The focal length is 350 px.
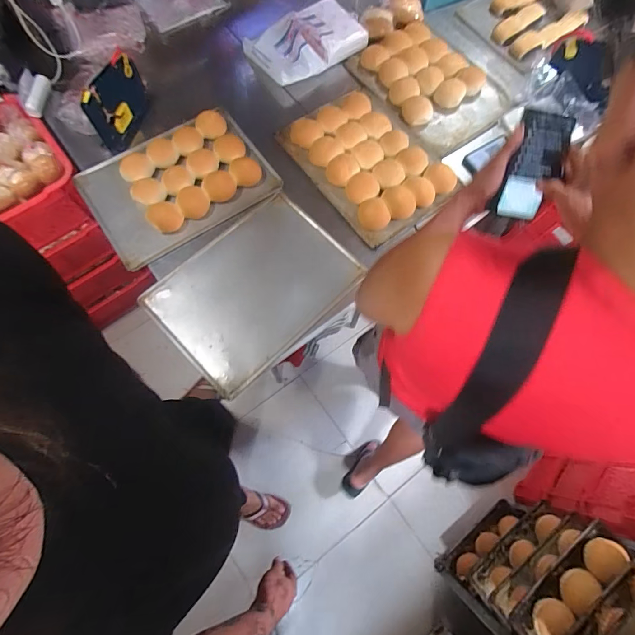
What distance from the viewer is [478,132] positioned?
1009 millimetres

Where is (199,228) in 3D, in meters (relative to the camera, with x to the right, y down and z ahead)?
(-0.301, -0.227, 0.901)

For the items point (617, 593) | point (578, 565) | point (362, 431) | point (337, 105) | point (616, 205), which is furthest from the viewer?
point (362, 431)

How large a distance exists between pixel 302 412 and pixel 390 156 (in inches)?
40.33

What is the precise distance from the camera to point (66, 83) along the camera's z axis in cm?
103.5

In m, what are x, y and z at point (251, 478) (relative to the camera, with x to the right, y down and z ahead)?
(-0.252, 0.615, 1.354)

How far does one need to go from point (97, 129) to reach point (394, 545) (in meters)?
1.67

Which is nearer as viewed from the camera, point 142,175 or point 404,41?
point 142,175

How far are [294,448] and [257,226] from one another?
91.0 cm

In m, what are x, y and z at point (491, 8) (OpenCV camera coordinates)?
(0.565, -1.005, 1.149)

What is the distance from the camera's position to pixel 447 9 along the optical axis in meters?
1.18

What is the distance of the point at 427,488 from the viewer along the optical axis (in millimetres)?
1384

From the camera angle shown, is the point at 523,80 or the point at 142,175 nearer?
the point at 142,175

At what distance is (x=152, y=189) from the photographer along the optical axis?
0.91 m

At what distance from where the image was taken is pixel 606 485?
105.1 centimetres

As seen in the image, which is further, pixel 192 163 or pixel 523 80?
pixel 523 80

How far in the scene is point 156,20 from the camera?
3.725ft

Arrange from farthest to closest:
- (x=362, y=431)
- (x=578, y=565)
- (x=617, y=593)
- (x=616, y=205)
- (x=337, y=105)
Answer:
(x=362, y=431) > (x=337, y=105) > (x=578, y=565) > (x=617, y=593) > (x=616, y=205)

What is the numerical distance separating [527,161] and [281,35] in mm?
890

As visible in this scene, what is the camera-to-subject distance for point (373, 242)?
0.91 meters

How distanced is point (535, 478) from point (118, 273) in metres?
1.76

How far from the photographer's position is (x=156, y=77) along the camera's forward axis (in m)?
1.20

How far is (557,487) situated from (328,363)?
0.92 metres
